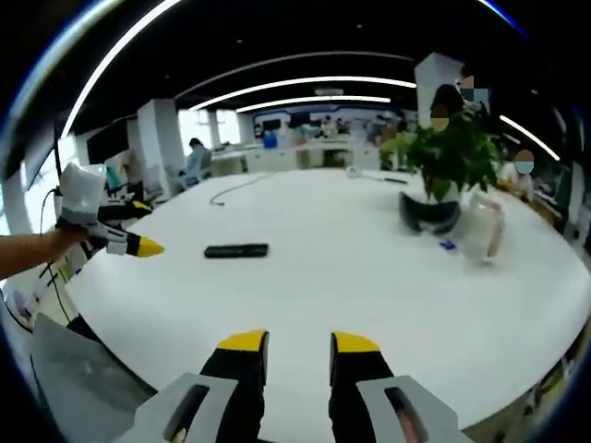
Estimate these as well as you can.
1. Estimate the distance from the camera to the spot at column 403, row 118. Roughly is fine.
The spot at column 403, row 118 sits about 157 inches away.
2. Could you estimate how far the remote at column 236, row 250 is from the camera? Roughly is fine.
I'd estimate 16 inches.
3. Camera distance of the potted plant at column 435, row 176? Roughly is fine.
Roughly 15 inches.
4. Under 100 inches from the camera, the spot at column 357, row 104?
No
5. Work out how far the spot at column 346, row 270 is from the remote at column 236, row 250. Roughly is fine.
Roughly 9 inches.
